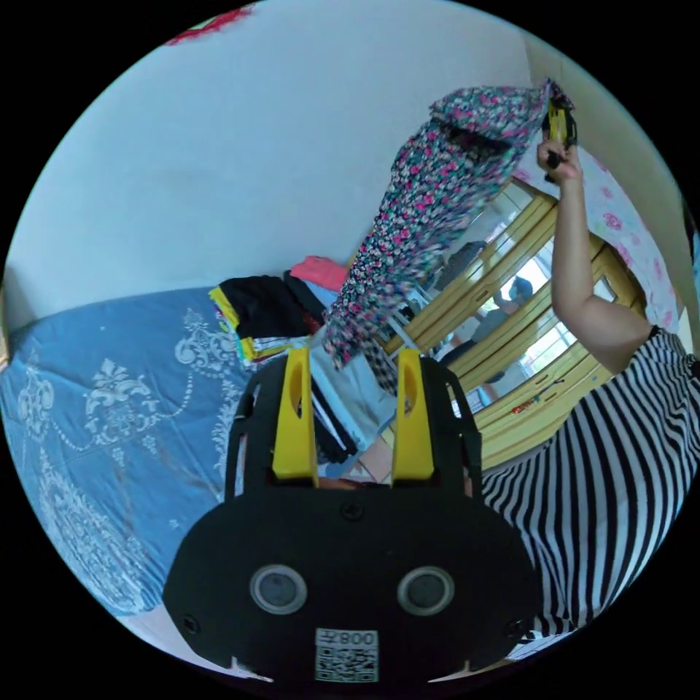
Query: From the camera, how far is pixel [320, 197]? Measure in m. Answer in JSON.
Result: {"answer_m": 1.018}
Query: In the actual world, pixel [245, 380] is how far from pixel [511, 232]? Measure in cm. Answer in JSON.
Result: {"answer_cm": 184.5}
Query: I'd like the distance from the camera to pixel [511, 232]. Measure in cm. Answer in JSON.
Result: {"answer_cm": 99.9}
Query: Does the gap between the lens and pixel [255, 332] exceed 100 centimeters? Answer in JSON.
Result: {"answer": false}
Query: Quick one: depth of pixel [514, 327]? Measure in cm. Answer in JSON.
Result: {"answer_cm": 124.1}
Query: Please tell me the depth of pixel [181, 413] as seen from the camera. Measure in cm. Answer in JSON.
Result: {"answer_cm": 59.1}
